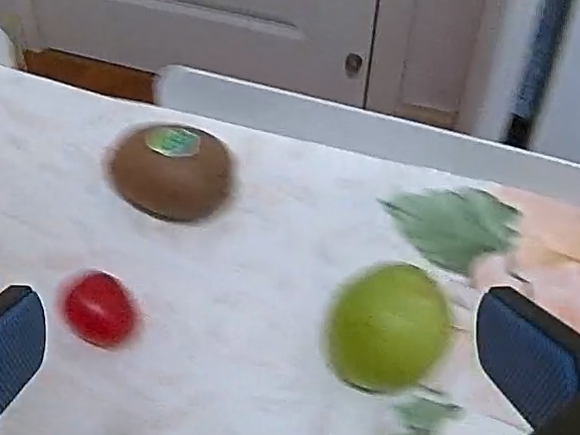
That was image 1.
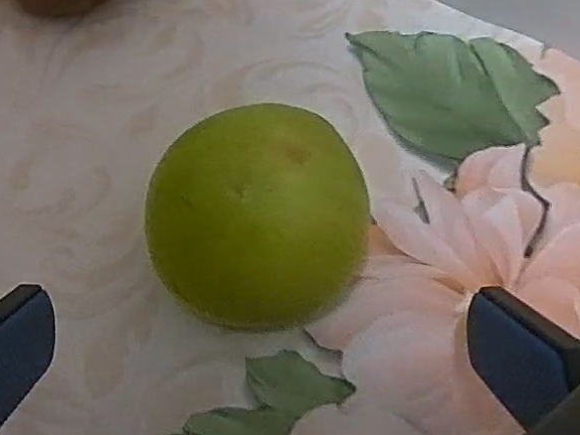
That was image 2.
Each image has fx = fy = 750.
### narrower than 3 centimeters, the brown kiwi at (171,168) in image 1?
no

